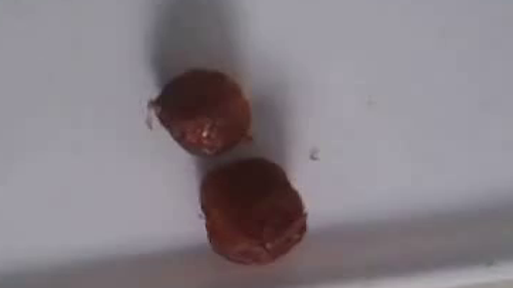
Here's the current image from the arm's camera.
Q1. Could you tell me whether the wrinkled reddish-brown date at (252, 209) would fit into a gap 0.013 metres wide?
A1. no

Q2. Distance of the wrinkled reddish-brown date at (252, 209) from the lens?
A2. Around 0.171 metres.

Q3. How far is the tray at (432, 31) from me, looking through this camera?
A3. Looks like 0.184 metres.

